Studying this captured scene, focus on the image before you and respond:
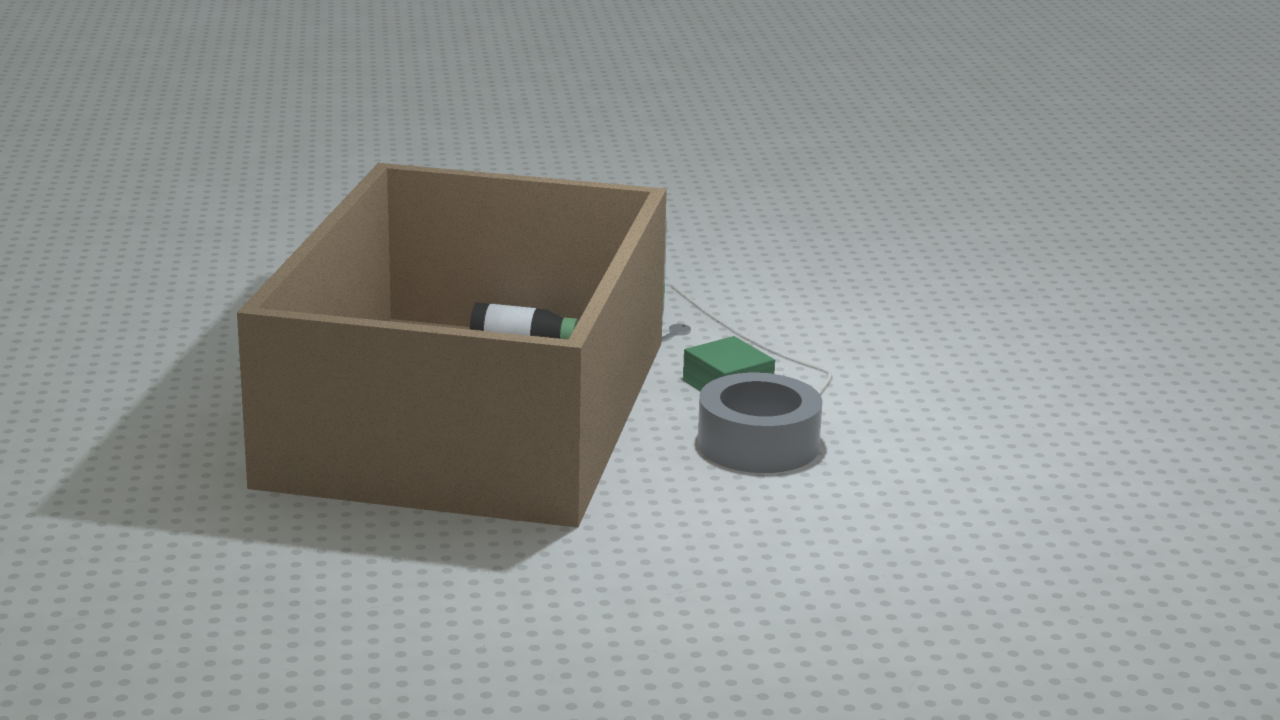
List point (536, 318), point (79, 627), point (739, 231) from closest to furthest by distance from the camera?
point (79, 627)
point (536, 318)
point (739, 231)

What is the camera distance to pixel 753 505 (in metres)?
1.851

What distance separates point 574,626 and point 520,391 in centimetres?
21.7

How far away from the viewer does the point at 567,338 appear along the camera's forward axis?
6.921 ft

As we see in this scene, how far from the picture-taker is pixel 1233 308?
7.512 ft

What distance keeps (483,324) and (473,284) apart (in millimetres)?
64

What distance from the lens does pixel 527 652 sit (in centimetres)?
162.5

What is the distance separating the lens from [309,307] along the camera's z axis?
1.930m

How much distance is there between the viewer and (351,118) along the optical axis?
281.3 centimetres

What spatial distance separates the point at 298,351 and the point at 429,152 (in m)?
0.943

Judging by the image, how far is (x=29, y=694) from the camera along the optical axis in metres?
1.555

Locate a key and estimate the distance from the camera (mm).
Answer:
(677, 331), 2186 mm

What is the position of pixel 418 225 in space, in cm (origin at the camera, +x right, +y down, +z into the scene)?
(-22.7, -13.8, 214.7)

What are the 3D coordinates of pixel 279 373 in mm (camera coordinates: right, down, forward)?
(-310, 12, 1801)

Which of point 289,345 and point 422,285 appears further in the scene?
point 422,285

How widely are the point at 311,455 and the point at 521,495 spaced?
189 mm

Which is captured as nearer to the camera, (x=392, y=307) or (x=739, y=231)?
(x=392, y=307)

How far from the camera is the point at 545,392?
1.759 meters
